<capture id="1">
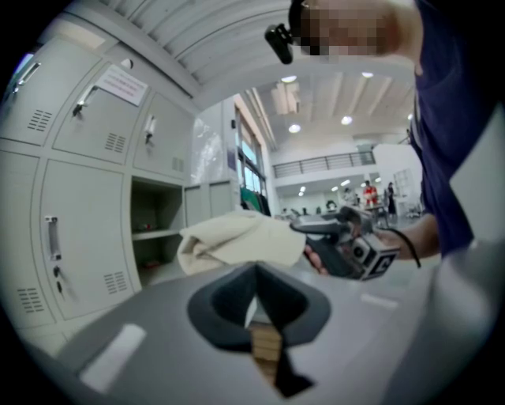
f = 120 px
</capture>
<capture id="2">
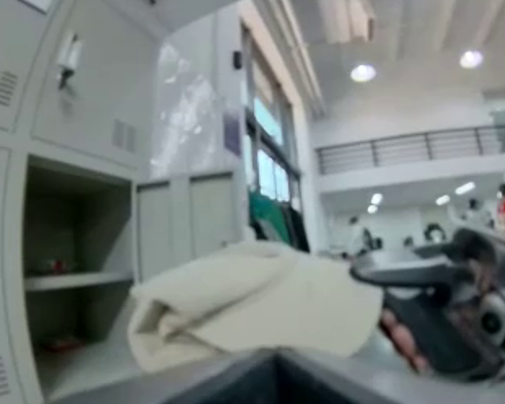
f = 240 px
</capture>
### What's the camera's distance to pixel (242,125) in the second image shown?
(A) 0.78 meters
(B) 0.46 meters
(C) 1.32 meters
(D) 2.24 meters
(D) 2.24 meters

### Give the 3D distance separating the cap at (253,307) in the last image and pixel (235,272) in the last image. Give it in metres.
0.03 meters.

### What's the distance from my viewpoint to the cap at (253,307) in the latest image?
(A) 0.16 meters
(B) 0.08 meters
(A) 0.16 meters

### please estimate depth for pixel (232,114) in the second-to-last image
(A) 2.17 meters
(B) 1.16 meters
(A) 2.17 meters

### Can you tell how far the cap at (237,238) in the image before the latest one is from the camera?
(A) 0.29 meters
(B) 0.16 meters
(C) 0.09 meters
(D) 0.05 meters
(B) 0.16 meters

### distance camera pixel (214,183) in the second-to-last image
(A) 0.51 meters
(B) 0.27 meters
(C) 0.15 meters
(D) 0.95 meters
(A) 0.51 meters

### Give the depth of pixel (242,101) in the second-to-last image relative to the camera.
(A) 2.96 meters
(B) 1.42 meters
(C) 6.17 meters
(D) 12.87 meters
(A) 2.96 meters

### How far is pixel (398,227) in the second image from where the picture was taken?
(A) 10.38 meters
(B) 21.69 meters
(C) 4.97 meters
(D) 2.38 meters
(C) 4.97 meters

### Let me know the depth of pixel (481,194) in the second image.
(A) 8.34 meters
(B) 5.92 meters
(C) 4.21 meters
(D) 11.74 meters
(C) 4.21 meters

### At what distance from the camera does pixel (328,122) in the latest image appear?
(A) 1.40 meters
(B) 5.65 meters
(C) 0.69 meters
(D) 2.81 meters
(B) 5.65 meters

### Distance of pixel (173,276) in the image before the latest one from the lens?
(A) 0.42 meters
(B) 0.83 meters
(A) 0.42 meters

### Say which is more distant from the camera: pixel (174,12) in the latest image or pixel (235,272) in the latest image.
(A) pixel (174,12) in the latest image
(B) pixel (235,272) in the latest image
(A) pixel (174,12) in the latest image

